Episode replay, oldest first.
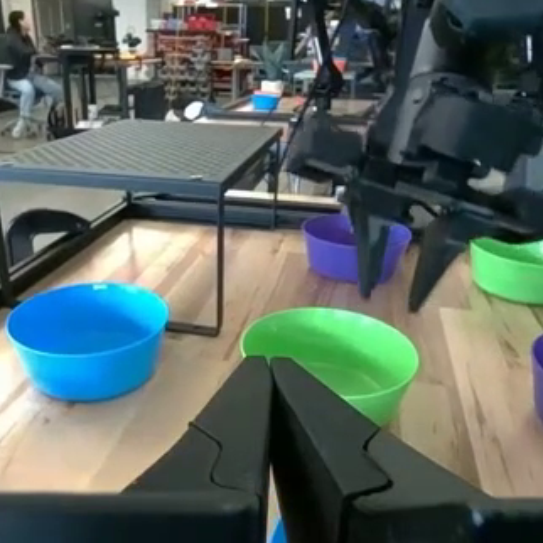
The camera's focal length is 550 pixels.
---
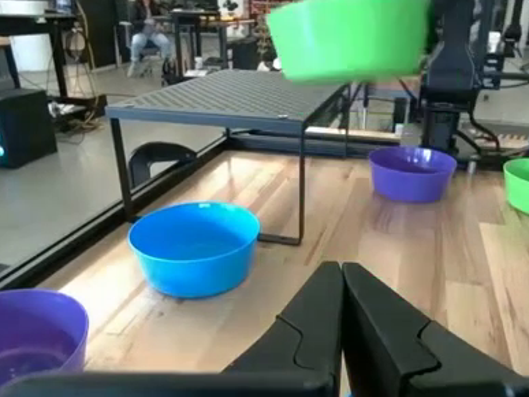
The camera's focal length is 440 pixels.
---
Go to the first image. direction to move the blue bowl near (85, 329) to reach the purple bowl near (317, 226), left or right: right
